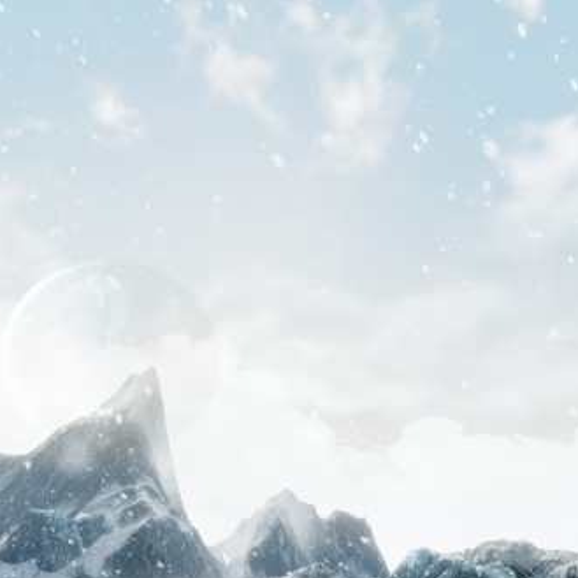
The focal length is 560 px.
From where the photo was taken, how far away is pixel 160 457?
66.8 meters

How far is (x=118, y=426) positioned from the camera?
6447cm

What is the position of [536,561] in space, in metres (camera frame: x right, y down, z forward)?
(7.29, 8.30, 16.19)

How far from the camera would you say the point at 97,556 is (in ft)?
129

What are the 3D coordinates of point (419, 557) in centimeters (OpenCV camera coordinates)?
(356, 764, 1491)

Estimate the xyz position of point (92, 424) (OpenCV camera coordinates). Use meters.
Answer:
(-24.12, 17.26, 64.99)

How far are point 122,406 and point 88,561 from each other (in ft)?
105

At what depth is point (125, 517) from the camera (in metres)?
46.5

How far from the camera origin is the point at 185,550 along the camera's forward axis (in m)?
41.9

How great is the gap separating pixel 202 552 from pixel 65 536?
12055 millimetres

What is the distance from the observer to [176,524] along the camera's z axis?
44060 millimetres

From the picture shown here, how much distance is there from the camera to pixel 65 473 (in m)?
57.1

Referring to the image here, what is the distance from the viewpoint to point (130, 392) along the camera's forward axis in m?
72.3

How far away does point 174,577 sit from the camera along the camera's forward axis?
3871cm

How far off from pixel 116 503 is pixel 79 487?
8881 mm
